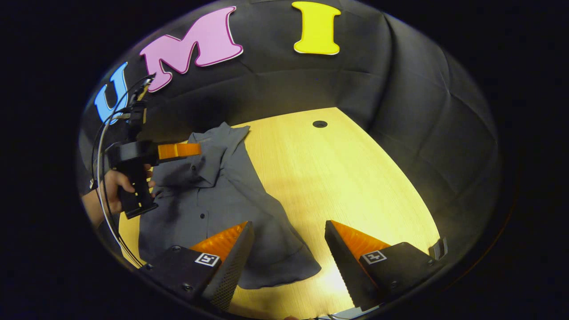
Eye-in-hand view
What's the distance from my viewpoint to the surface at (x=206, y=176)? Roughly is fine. 0.32 m.
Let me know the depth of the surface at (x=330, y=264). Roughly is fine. 0.18 m.
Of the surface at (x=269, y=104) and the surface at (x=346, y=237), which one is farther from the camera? The surface at (x=269, y=104).
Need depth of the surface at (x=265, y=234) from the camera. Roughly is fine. 0.23 m.
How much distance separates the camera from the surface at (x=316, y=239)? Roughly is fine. 0.22 m.
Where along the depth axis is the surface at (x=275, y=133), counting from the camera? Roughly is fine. 0.50 m.
